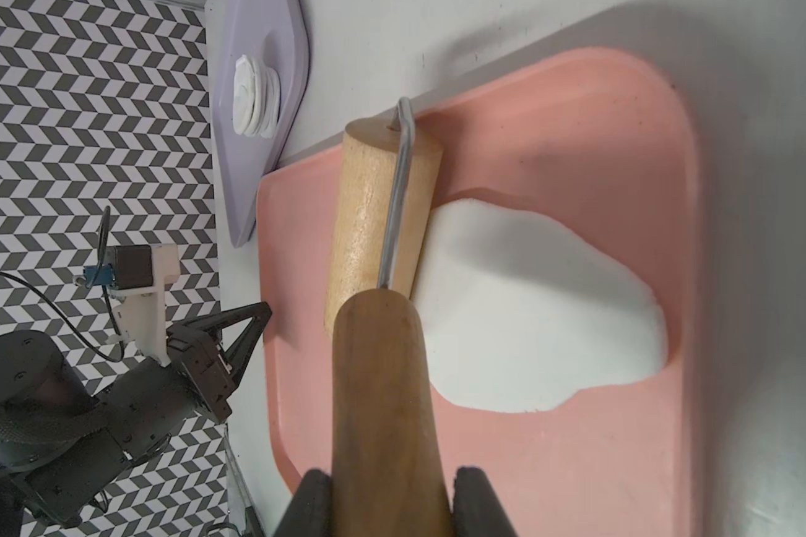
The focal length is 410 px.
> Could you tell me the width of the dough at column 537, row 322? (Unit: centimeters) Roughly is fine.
approximately 7 centimeters
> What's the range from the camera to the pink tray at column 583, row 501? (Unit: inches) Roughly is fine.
approximately 5 inches
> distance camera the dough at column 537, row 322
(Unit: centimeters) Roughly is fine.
approximately 14 centimeters
